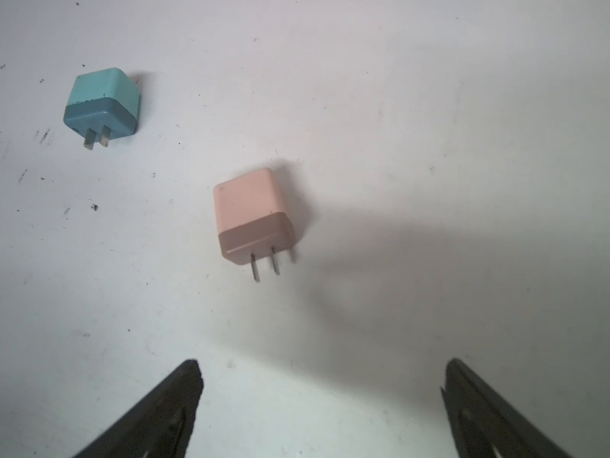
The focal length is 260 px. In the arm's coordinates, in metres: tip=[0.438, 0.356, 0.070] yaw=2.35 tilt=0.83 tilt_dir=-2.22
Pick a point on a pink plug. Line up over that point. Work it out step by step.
Pink plug: at (252, 216)
Spot straight below the gripper: (335, 356)
Gap right in the picture ≈ -0.043 m
Gap up in the picture ≈ 0.070 m
Picture right, in the arm's axes = (cos(yaw), sin(yaw)) = (cos(2.35), sin(2.35)) = (-0.703, 0.711)
Picture up, in the arm's axes = (-sin(yaw), cos(yaw)) = (-0.711, -0.703)
Move = gap right × picture right + gap up × picture up = -0.043 × (-0.703, 0.711) + 0.070 × (-0.711, -0.703) = (-0.020, -0.080) m
New position = tip + move = (0.438, 0.356) + (-0.020, -0.080) = (0.418, 0.276) m
Distance to move = √((-0.020)² + (-0.080)²) = 0.082 m
Lined up before the move (within 0.02 m)? 0.082 ≥ 0.02, so no
